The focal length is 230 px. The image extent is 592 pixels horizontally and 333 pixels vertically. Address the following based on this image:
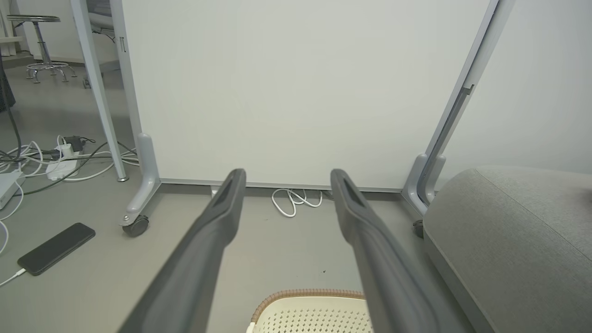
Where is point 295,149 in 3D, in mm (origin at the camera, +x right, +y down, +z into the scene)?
(-3, -36, 753)

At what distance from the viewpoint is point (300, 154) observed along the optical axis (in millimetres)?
766

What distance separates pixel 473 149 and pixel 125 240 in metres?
1.20

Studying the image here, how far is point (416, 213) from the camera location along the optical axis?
0.89 meters

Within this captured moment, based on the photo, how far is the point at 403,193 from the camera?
896mm

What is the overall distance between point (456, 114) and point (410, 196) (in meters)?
0.34

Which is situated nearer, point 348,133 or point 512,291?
point 512,291

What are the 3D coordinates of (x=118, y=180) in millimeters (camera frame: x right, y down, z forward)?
(-673, 79, 832)

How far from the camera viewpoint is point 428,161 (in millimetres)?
845

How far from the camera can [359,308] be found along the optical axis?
423 mm

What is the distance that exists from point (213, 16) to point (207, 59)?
4.03 inches

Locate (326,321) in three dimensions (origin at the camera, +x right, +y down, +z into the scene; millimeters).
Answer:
(60, 323, 441)

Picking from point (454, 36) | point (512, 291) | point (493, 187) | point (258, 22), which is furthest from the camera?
point (454, 36)

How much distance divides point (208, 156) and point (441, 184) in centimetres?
90.4

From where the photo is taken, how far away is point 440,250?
22.85 inches

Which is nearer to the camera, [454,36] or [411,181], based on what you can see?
[454,36]

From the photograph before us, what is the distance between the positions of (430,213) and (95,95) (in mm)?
1104

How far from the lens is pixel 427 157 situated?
82.5 centimetres

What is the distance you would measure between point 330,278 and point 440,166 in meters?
0.60

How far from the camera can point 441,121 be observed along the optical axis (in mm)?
759

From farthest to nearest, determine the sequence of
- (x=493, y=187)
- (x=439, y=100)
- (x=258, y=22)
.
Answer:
(x=439, y=100) → (x=258, y=22) → (x=493, y=187)

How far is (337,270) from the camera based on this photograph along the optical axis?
628mm
